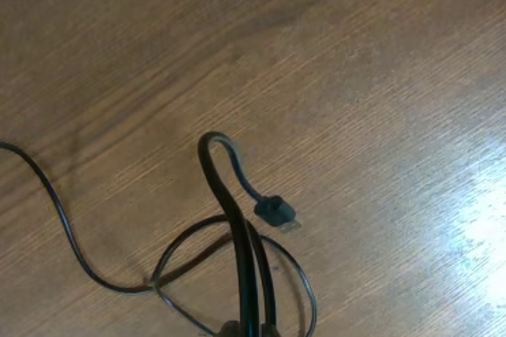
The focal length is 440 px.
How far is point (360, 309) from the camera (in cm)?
30.9
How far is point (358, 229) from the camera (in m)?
0.301
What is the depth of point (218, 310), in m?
0.307
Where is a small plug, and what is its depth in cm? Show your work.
Position in the image: (274, 210)
Edges: (262, 201), (296, 229)
Size in pixels = √((296 - 262)² + (229 - 201)²) = 44 px
Actual size ≈ 3.0 cm
Depth = focal length · actual size / size in pixels = 440 · 3.0 / 44 = 30.0 cm
